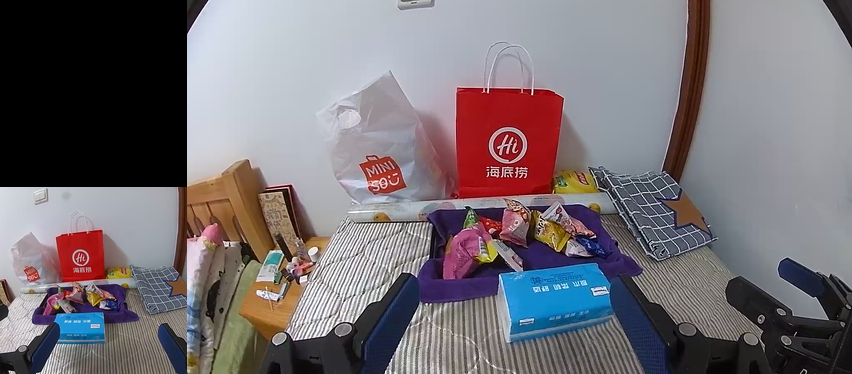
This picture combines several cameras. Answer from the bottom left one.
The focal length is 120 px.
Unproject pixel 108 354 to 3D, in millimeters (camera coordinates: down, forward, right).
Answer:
(201, 287, 37)

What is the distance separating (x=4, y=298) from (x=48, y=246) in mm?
599

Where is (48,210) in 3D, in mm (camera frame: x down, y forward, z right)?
(-392, 566, -264)

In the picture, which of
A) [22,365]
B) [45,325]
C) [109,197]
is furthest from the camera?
[109,197]

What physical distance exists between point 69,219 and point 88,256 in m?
0.24

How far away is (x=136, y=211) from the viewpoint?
542 millimetres

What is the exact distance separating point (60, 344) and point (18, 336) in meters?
0.18

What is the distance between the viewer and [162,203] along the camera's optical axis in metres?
0.49

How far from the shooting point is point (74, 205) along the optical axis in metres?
0.55

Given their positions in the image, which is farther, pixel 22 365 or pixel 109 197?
pixel 109 197

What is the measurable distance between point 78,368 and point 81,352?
0.05 meters

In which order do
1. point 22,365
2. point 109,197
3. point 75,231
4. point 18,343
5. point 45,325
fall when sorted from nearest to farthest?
point 22,365
point 18,343
point 45,325
point 109,197
point 75,231

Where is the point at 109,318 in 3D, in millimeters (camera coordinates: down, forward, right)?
(127, 386, 51)

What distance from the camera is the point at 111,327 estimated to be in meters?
0.38

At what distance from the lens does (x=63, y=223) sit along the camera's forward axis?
0.60m

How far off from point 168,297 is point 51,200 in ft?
2.50

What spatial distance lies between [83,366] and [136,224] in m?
0.67

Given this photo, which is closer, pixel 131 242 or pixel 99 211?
pixel 99 211

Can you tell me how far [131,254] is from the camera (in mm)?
665

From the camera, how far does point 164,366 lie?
0.22 metres

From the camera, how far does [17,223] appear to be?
60.0cm

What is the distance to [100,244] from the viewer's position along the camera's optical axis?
0.54 m
